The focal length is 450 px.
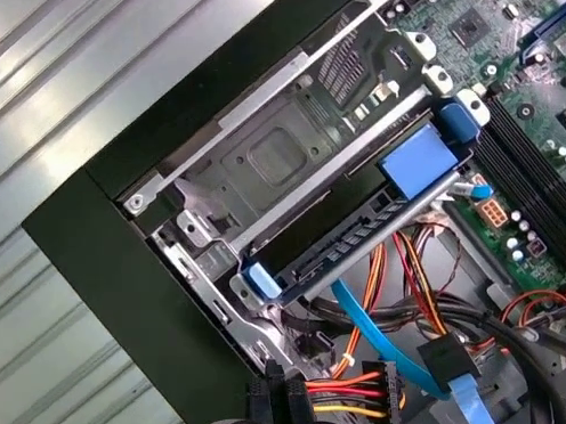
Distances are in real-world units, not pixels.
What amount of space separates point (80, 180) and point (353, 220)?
11.3cm

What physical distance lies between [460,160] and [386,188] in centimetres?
3.6

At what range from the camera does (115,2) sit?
1.128 ft

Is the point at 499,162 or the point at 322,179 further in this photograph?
the point at 499,162

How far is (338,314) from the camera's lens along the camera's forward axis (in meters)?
0.278

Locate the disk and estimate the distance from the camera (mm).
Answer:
[340, 252], 202 mm

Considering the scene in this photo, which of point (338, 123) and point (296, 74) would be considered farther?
point (338, 123)

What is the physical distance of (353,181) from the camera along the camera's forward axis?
19.7cm

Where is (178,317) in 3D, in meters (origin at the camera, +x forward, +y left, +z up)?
(0.176, 0.041, -0.042)

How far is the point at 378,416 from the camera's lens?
0.177 meters

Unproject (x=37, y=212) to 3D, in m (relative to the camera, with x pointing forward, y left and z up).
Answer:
(0.173, 0.098, 0.000)

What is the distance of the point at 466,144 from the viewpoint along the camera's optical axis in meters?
0.194

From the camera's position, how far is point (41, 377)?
13.59 inches

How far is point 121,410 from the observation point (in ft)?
1.140

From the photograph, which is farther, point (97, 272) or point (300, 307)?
point (300, 307)

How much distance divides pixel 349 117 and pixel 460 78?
0.084m

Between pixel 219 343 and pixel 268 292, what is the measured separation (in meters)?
0.029

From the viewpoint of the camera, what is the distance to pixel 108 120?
0.346 m
